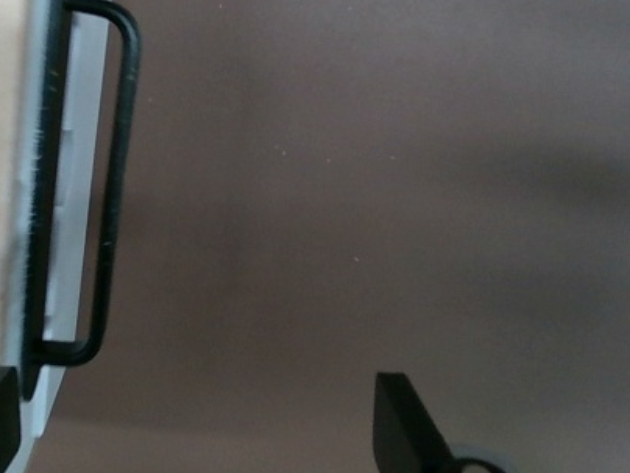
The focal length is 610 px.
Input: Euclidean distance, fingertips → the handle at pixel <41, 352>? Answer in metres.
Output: Close to 0.103 m.
